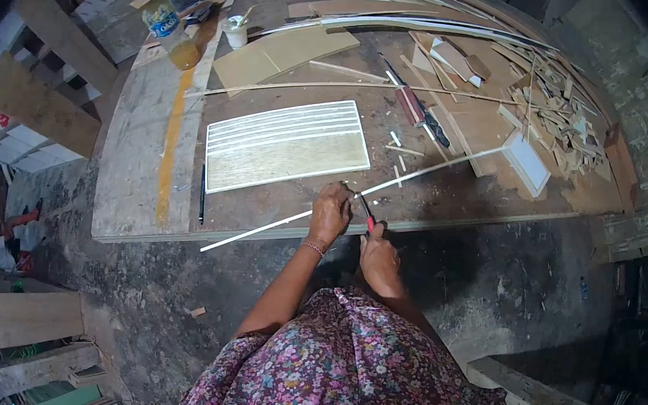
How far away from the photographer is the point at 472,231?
1.38m

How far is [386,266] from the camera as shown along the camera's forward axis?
0.39 m

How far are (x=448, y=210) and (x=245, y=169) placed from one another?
1.427 ft

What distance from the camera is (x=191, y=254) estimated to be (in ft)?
4.39

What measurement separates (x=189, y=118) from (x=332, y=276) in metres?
0.99

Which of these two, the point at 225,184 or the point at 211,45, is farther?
the point at 211,45

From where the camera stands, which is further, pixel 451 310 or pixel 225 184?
pixel 451 310

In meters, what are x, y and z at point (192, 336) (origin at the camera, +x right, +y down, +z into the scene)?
(-0.827, 0.820, 1.225)

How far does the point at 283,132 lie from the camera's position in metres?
0.51

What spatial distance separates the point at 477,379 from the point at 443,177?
1.28 meters

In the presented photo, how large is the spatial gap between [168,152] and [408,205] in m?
0.61

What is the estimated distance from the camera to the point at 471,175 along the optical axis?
0.51m

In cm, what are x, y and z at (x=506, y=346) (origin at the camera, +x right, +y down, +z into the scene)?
(124.2, 92.9, 110.8)

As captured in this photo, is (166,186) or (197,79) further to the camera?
(197,79)

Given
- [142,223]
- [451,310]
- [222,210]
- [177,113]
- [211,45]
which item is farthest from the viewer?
[451,310]

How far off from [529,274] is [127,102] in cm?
249.5

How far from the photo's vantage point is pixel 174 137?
57.8 cm

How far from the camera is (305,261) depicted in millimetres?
388

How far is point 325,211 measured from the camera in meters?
0.42

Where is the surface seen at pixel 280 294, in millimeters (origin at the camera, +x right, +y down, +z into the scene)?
(-67, 138, 354)

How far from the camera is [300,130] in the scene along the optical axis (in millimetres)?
510

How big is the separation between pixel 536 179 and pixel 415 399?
2.082 ft

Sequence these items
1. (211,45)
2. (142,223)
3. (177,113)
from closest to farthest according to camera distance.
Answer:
(142,223)
(177,113)
(211,45)
